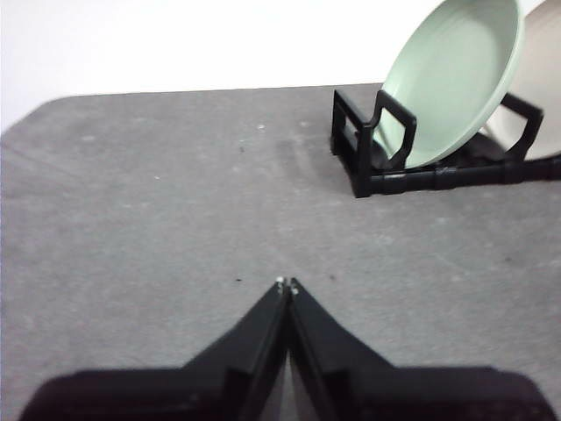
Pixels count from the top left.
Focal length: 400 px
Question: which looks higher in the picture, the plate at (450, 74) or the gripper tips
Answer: the plate at (450, 74)

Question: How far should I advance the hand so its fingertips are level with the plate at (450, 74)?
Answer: 13.7 inches

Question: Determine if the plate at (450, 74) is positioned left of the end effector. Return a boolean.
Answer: false

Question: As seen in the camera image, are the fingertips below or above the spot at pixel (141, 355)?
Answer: above

